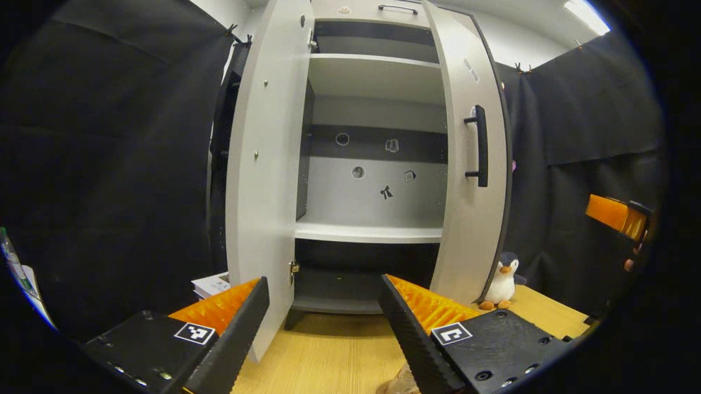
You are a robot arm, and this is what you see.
Would you say the grey cabinet located at (370, 233) or the black handle located at (482, 144) is farther from the camera?
1. the black handle
2. the grey cabinet
2.
whether the spot at pixel (324, 100) is farther from the viewer than the spot at pixel (232, 166)
1. No
2. Yes
2.
Is the spot at pixel (230, 207) further back in the scene than the spot at pixel (496, 142)?
1. No
2. Yes
1.
Now determine: the spot at pixel (294, 56) or the spot at pixel (318, 269), which is farther from the camera?
1. the spot at pixel (294, 56)
2. the spot at pixel (318, 269)
2.
How far from the camera would you say the spot at pixel (161, 92) is?
1. 0.54 meters
2. 0.33 meters
1.
